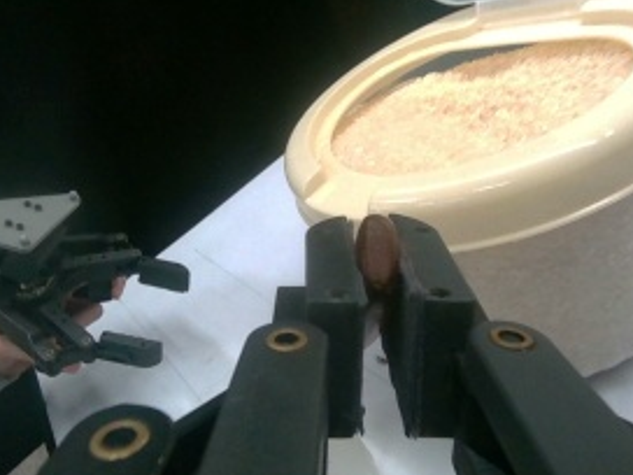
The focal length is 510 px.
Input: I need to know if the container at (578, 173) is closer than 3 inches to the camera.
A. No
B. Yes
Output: A.
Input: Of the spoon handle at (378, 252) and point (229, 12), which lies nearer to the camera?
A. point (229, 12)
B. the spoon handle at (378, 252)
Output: B.
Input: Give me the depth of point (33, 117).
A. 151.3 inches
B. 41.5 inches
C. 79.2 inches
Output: B.
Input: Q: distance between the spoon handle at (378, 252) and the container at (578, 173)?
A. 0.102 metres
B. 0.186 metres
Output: A.
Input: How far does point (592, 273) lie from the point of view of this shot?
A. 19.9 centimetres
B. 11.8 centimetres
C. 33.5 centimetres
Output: A.
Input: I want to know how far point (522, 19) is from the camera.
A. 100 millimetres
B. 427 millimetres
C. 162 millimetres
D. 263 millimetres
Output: D.
